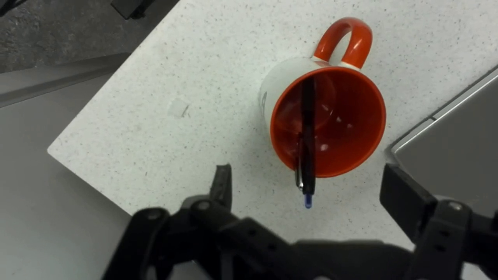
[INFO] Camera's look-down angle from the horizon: 71°
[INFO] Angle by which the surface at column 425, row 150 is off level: 2°
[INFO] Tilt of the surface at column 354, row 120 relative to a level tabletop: 85°
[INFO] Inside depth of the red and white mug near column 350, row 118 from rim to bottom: 8.4cm
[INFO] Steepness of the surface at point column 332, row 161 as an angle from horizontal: 89°
